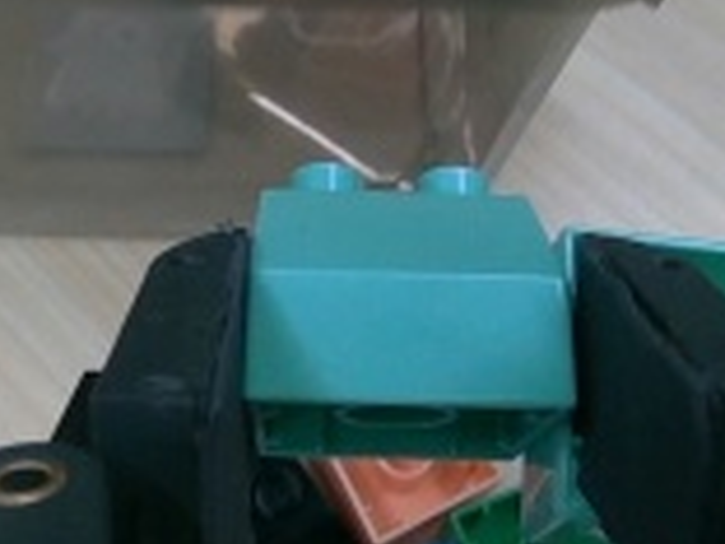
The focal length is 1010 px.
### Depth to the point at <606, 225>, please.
10.6 inches

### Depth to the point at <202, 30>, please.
6.6 inches

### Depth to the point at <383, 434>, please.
3.8 inches

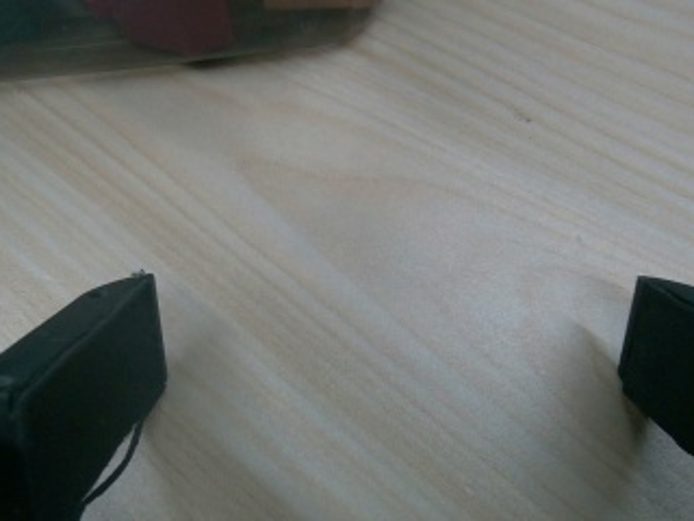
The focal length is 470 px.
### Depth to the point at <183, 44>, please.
5.1 inches

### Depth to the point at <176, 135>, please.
5.0 inches

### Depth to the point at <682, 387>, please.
2.8 inches

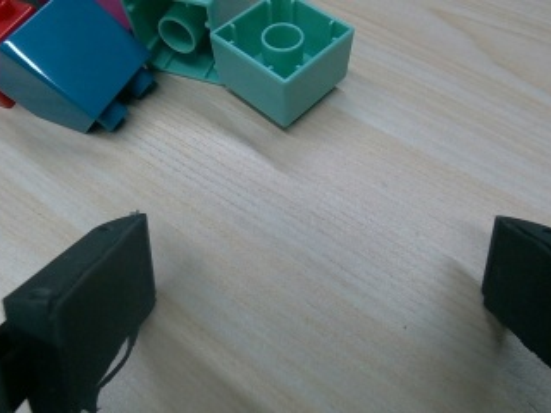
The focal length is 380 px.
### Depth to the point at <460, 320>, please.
3.7 inches

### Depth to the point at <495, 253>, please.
3.2 inches

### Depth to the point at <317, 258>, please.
4.1 inches

